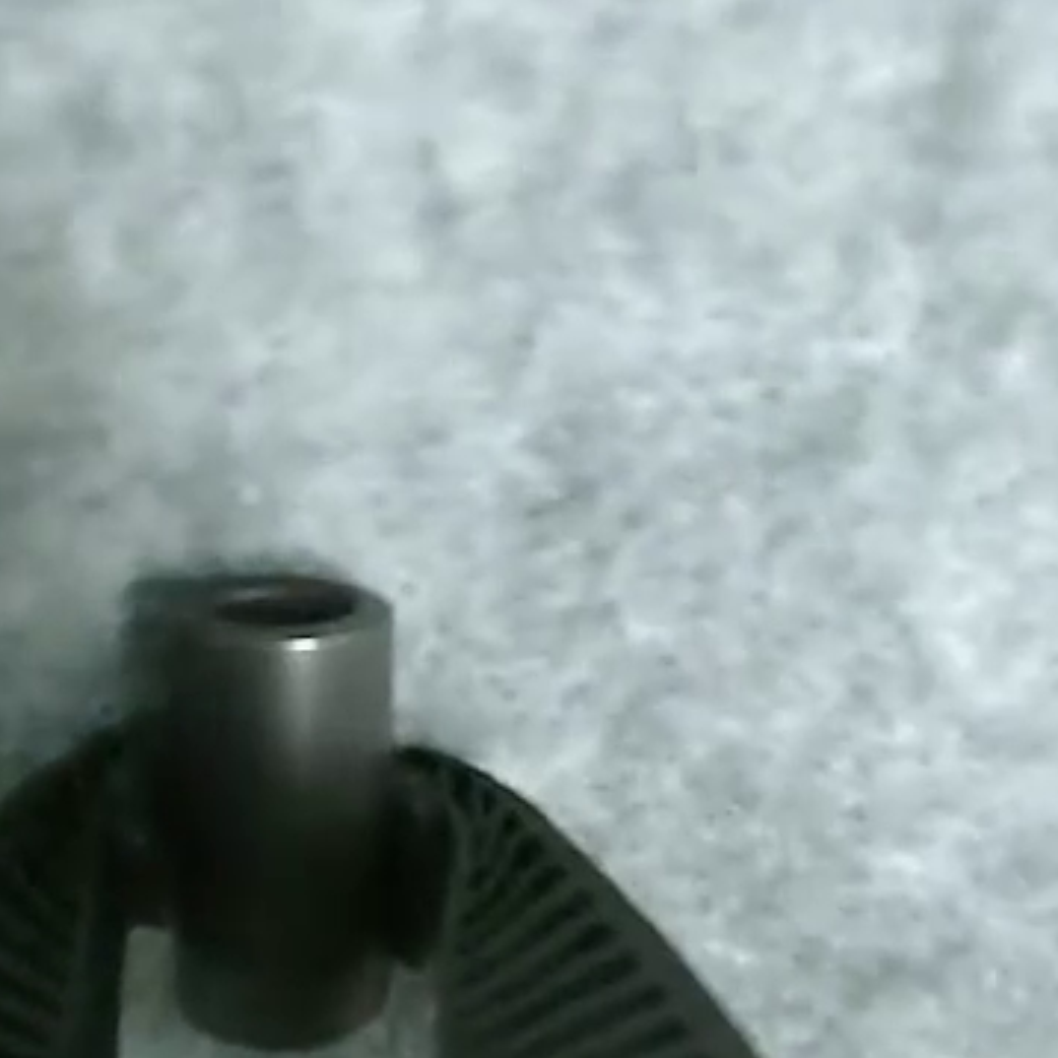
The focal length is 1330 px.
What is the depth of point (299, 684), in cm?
10.8
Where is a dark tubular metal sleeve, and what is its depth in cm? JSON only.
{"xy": [273, 713], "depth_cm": 10.8}
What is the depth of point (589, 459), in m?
0.13
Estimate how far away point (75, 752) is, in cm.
12.5
